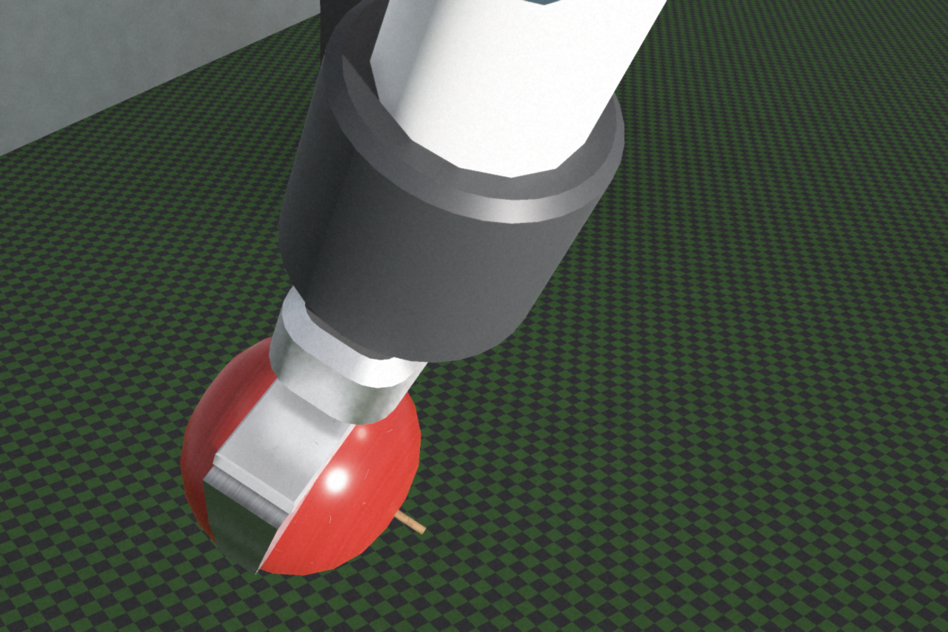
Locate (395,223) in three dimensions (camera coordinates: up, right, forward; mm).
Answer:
(17, -15, 223)

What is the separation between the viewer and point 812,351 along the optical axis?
2.60 metres

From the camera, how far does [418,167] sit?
0.706ft

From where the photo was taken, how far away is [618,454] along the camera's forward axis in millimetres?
2230

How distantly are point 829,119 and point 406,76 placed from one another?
3.91m

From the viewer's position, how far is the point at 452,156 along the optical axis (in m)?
0.22

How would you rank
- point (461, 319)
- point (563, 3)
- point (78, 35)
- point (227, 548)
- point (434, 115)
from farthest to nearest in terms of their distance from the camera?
1. point (78, 35)
2. point (227, 548)
3. point (461, 319)
4. point (434, 115)
5. point (563, 3)

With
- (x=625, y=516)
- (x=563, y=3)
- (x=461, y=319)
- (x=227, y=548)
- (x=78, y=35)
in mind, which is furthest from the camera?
(x=78, y=35)

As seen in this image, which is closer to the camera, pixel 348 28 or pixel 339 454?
pixel 348 28

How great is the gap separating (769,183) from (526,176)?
3300 millimetres

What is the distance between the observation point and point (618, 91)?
401.1cm

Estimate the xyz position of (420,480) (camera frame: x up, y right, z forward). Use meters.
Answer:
(-0.293, -0.095, 2.126)

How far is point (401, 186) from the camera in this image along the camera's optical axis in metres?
0.21

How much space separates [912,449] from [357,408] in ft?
7.29

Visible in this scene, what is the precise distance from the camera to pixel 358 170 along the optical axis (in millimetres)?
220

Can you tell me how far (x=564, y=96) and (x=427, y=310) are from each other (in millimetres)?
58

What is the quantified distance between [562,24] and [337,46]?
55mm

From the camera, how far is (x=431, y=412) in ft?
7.58

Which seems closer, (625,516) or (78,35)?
(625,516)

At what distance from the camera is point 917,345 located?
8.691 feet

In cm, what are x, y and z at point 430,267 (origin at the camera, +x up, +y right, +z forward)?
(0.9, -0.8, 23.0)

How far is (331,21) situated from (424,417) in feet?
4.39

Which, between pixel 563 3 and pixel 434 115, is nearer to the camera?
pixel 563 3
